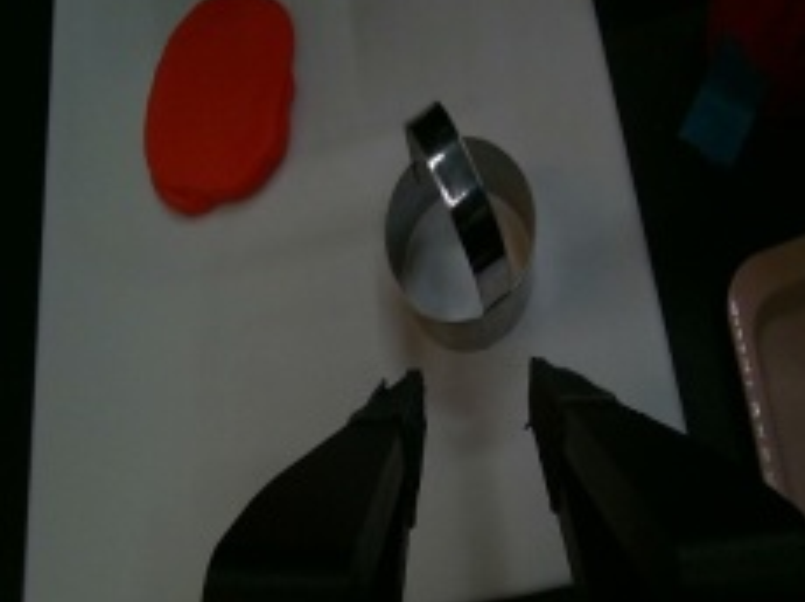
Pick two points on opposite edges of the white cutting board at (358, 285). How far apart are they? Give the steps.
Actual size: about 27.4 cm
Edges: (43, 285), (652, 285)
Size in the image = 652 - 43 = 609 px
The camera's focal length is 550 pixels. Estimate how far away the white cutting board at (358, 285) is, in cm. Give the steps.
Distance from the camera = focal length * actual size / size in the image = 550 * 27.4 / 609 = 24.7 cm
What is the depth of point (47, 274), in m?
0.26
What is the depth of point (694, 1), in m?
0.26
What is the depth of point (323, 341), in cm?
23.0
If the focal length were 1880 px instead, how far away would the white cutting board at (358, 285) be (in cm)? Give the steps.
Distance from the camera = focal length * actual size / size in the image = 1880 * 27.4 / 609 = 84.6 cm
